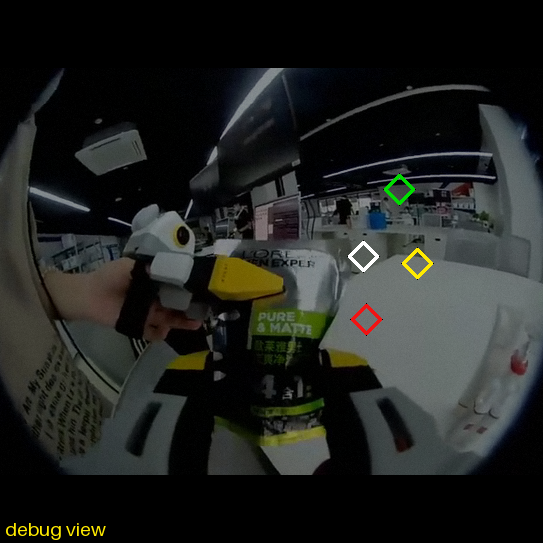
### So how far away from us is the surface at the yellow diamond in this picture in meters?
Measured from the camera, the surface at the yellow diamond is 0.77 meters away.

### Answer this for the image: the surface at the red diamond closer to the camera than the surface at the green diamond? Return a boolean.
True

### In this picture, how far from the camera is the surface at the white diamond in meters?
The camera is separated from the surface at the white diamond by 2.62 meters.

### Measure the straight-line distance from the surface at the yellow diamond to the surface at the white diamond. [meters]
The Euclidean distance from the surface at the yellow diamond to the surface at the white diamond measures 1.97 meters.

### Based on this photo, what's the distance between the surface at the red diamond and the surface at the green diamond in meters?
The distance from the surface at the red diamond to the surface at the green diamond is 6.16 meters.

